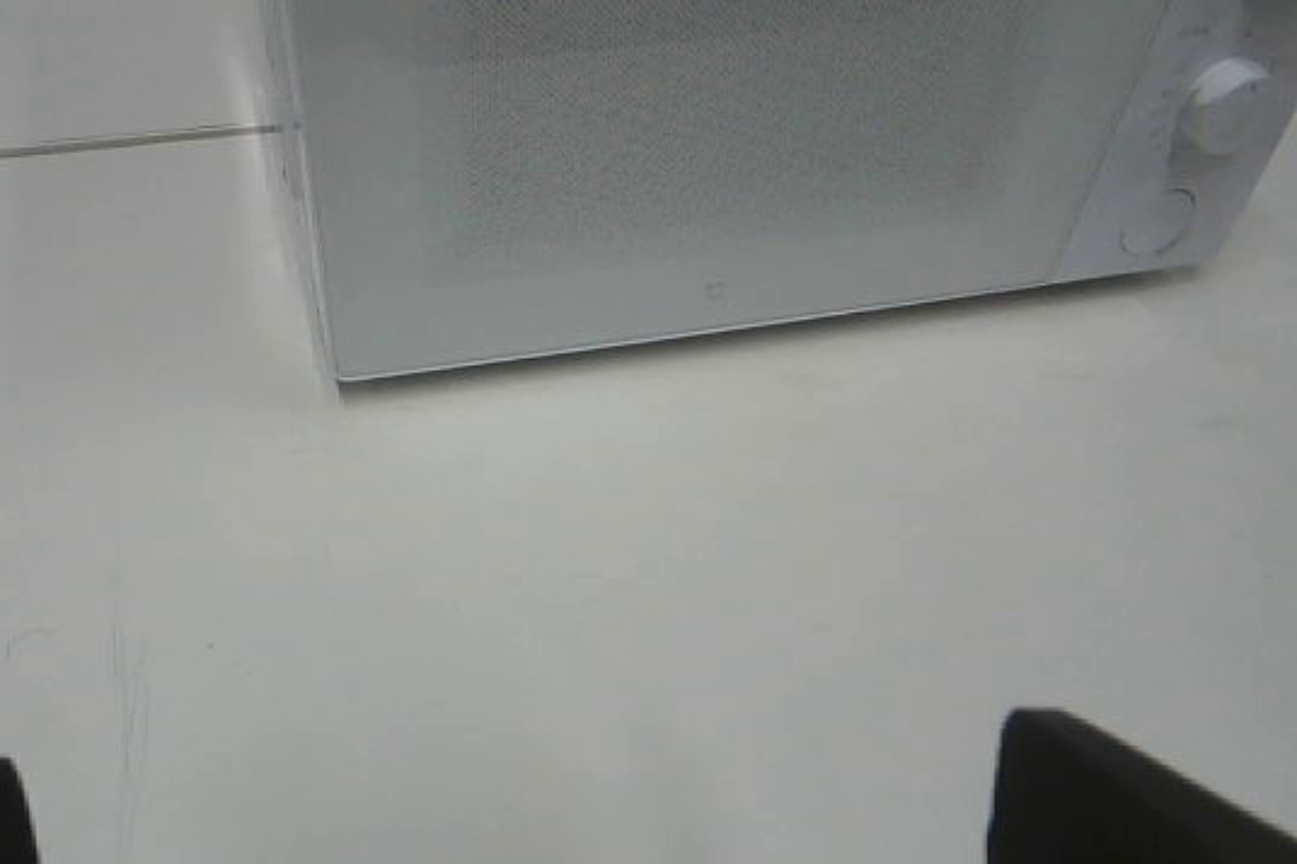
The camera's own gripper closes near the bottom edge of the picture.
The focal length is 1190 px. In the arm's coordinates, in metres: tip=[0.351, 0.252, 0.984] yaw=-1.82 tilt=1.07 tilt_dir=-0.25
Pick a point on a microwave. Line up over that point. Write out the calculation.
Microwave: pixel (526, 177)
Spot straight below the gripper: below the picture
Offset right in the picture: about 0.009 m
Offset up in the picture: about 0.357 m
Picture right, in the arm's axes = (cos(yaw), sin(yaw)) = (cos(-1.82), sin(-1.82)) = (-0.247, -0.969)
Picture up, in the arm's axes = (-sin(yaw), cos(yaw)) = (0.969, -0.247)
Move = offset right * picture right + offset up * picture up = 0.009 * (-0.247, -0.969) + 0.357 * (0.969, -0.247) = (0.344, -0.097) m
Target = tip + move = (0.351, 0.252) + (0.344, -0.097) = (0.695, 0.155) m
Distance to move = sqrt(0.344^2 + (-0.097)^2) = 0.357 m
Lined up before the move (within 0.02 m)? 0.357 >= 0.02, so no
